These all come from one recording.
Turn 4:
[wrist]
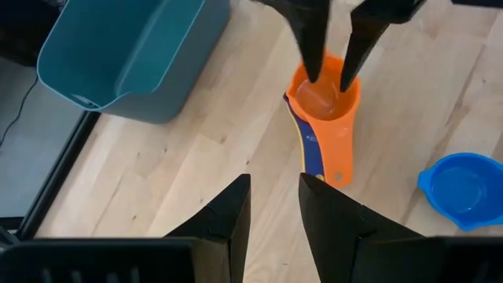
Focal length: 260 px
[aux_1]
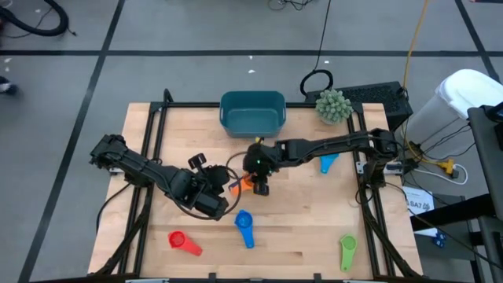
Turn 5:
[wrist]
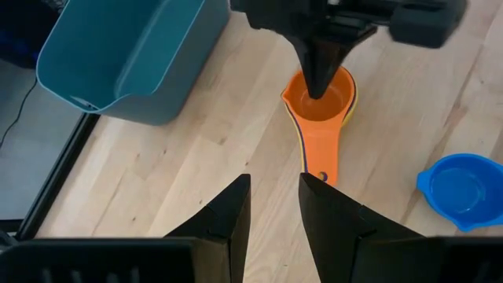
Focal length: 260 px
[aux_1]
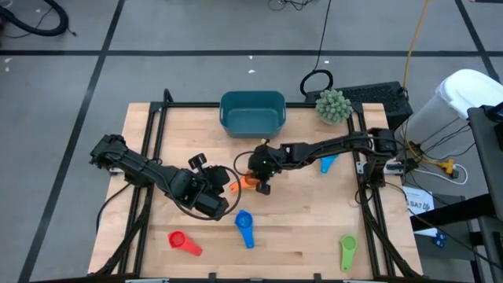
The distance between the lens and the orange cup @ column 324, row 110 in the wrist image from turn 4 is 285 millimetres.
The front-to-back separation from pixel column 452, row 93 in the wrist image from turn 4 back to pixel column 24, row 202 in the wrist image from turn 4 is 175 millimetres.
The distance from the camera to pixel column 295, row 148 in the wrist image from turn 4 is 325 millimetres.
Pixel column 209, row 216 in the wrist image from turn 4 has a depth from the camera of 70 millimetres.
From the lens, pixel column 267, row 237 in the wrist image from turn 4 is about 311 millimetres away.
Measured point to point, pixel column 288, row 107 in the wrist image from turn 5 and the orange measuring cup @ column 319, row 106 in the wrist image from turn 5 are 47 millimetres apart.
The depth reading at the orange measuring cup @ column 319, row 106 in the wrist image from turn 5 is 306 millimetres.
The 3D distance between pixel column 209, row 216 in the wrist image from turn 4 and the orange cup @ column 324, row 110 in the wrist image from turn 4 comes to 240 millimetres.
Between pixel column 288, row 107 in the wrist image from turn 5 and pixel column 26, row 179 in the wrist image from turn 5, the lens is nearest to pixel column 288, row 107 in the wrist image from turn 5.
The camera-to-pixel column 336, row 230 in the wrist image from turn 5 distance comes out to 71 millimetres.
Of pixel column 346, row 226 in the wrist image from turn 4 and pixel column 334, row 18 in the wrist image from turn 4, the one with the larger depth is pixel column 334, row 18 in the wrist image from turn 4.
